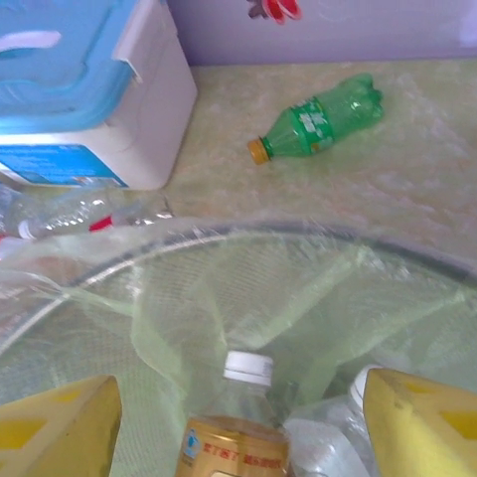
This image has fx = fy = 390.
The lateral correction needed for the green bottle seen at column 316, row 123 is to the right.
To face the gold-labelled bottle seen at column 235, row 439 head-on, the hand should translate 1 millimeter left and 114 millimeters down.
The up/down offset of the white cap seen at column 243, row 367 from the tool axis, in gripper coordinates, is 96 millimeters down.
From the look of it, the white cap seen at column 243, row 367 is 233 millimeters from the camera.
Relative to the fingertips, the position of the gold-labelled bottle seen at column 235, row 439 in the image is lower.
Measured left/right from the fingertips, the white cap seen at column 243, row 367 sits 4 millimeters right.
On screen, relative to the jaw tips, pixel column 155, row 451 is lower.
